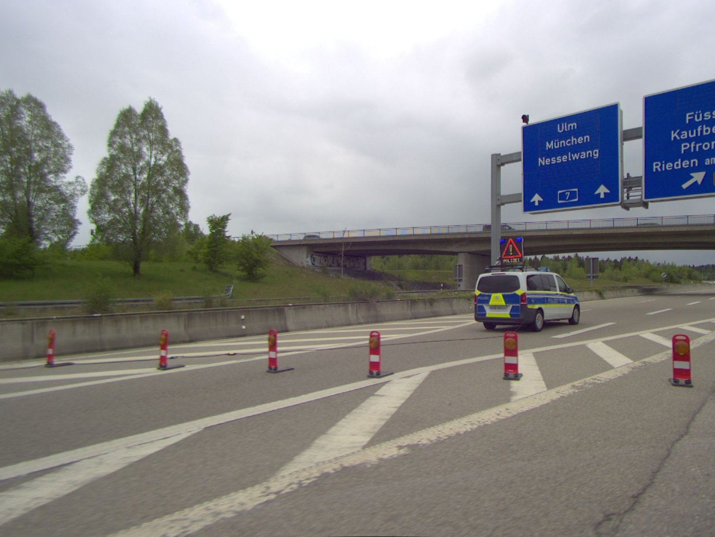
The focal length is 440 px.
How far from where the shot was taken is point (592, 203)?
22783 mm

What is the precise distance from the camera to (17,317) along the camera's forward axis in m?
10.4

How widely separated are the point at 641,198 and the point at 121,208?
36125 millimetres

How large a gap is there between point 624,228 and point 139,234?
2137 inches

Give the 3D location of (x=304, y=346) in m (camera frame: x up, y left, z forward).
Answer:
(-1.89, 1.33, 11.23)

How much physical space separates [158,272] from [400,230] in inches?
1268

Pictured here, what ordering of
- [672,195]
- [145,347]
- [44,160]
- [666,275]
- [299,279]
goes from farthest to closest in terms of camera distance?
[666,275] > [299,279] > [44,160] > [672,195] > [145,347]

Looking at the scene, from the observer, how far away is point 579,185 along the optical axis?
76.2 ft

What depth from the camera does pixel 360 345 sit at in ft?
36.3

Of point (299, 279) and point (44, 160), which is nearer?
point (44, 160)

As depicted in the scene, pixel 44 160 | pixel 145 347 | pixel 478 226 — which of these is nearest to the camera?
pixel 145 347

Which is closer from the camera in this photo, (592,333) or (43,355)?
(43,355)

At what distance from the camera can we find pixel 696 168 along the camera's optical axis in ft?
64.4

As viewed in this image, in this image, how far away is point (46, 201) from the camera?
34.9m

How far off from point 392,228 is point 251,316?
49.3 meters

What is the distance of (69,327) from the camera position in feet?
36.2

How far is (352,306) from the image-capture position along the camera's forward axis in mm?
17761

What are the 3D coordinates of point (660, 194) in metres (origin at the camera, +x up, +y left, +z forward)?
(3.43, -14.70, 20.58)

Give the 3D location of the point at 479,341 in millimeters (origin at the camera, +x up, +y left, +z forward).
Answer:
(-1846, -3214, 11376)

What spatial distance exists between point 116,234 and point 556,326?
108 ft

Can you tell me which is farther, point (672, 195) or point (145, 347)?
point (672, 195)

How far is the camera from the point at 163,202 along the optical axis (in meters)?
36.6

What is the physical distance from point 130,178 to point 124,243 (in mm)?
5827
